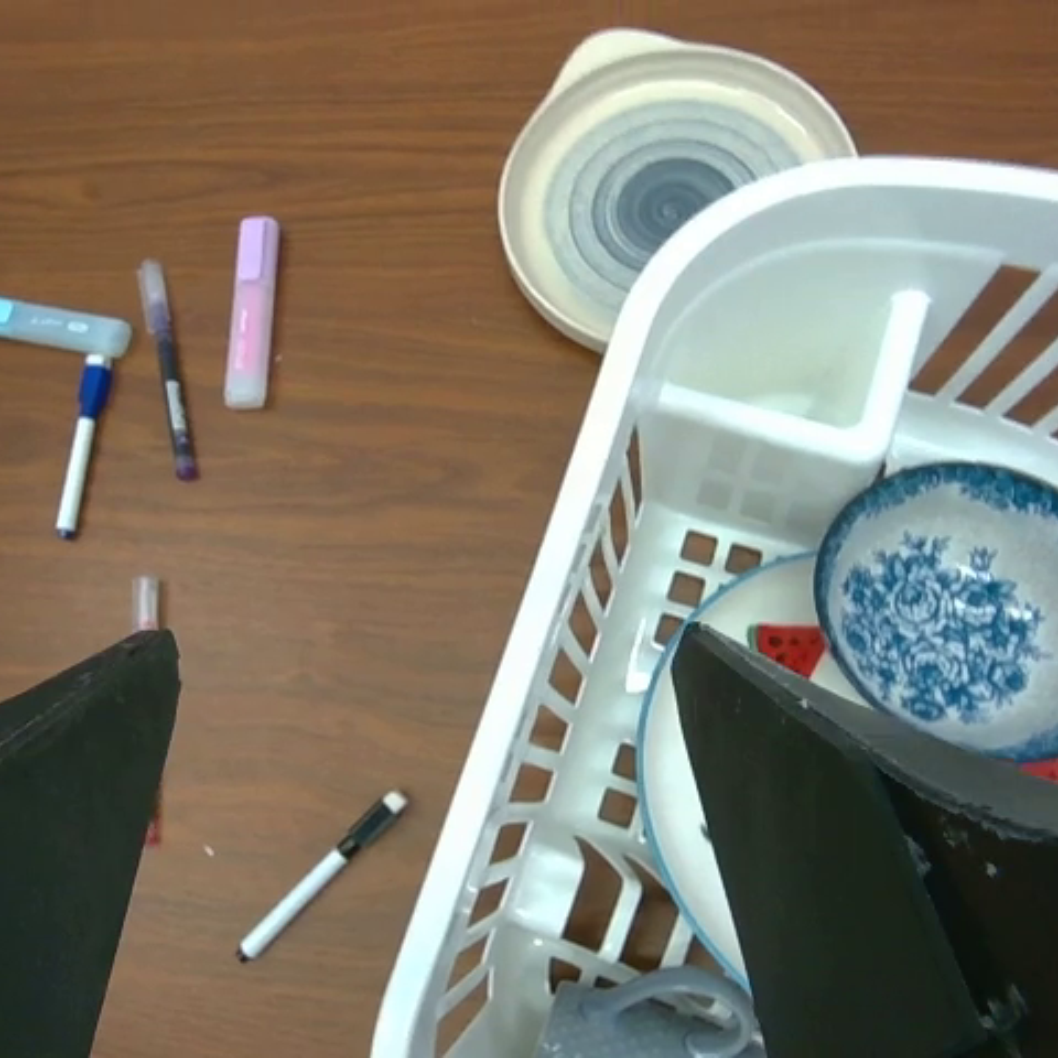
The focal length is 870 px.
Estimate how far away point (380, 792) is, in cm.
43.1
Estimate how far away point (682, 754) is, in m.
0.36
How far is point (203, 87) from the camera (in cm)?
55.7
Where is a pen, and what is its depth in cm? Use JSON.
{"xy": [382, 814], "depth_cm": 41.6}
